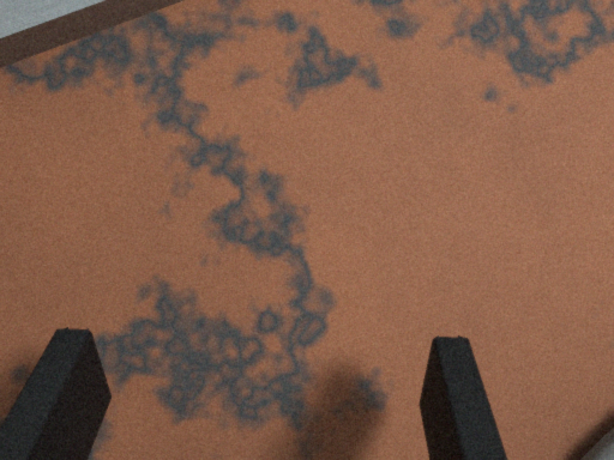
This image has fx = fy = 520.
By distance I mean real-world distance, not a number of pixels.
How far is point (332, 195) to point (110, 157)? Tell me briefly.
From point (332, 195) to point (110, 157) it is 6.1cm.
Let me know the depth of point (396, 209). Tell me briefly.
The distance between the lens and point (396, 209) is 14.4cm.
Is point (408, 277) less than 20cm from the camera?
Yep.
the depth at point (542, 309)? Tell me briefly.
The depth of point (542, 309) is 14.4cm.
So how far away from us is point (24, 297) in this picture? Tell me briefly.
Point (24, 297) sits 13.7cm from the camera.
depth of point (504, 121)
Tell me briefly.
Point (504, 121) has a depth from the camera of 14.6cm.
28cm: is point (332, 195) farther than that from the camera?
Nope.
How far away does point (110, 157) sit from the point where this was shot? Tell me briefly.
From the lens, point (110, 157) is about 14.0cm away.
